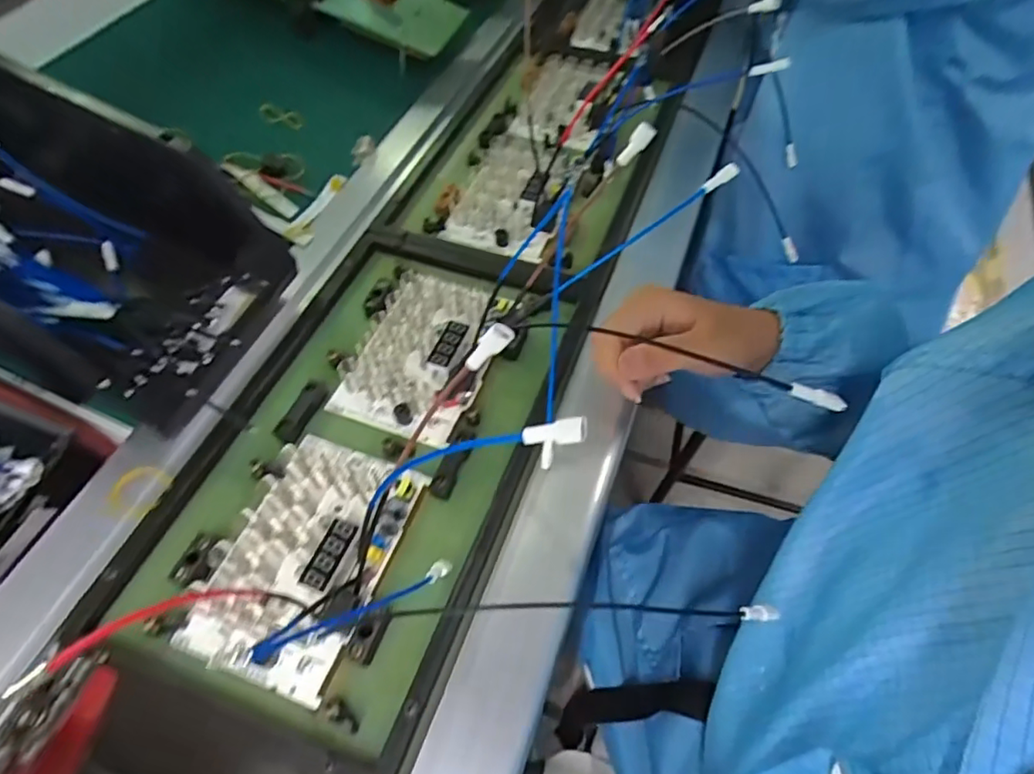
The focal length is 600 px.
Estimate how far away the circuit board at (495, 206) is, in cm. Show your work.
Opposite edges: (522, 136), (472, 247)
Actual size ≈ 10.5 cm
Size in pixels = √((522 − 472)² + (247 − 136)²) = 122 px
Depth = focal length × actual size / size in pixels = 600 × 10.5 / 122 = 51.6 cm
